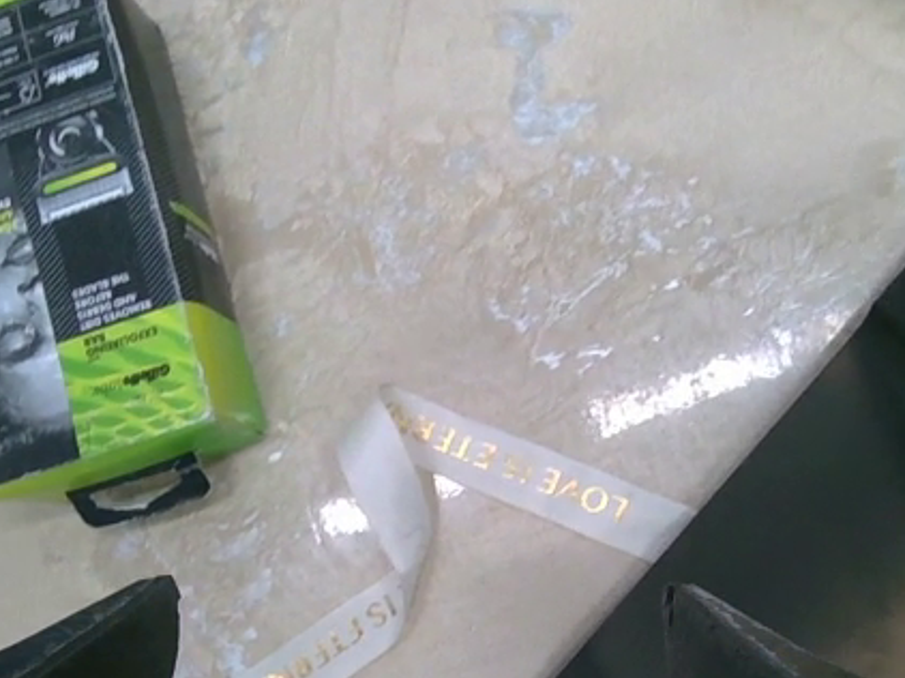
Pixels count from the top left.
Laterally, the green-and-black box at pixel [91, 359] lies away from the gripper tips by one hundred twenty-one millimetres left.
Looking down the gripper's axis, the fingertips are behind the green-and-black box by one hundred thirty-nine millimetres.
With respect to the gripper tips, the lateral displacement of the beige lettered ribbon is fourteen millimetres left.
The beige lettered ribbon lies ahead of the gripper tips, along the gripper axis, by one hundred forty-five millimetres.
